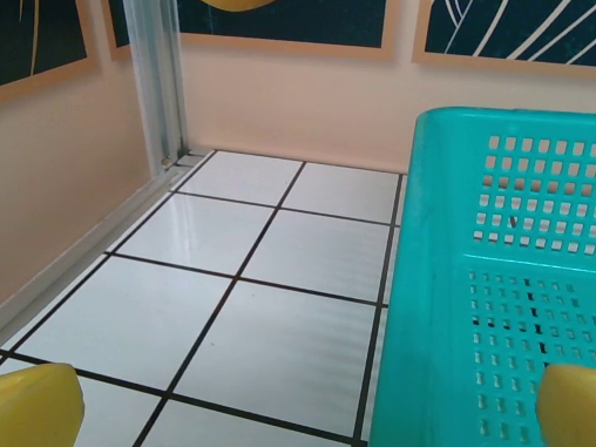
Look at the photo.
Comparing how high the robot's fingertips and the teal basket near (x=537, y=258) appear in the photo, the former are lower.
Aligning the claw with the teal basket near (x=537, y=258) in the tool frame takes 6.6 in to the right and 4.1 in down.
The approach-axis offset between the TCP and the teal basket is 8.6 in.
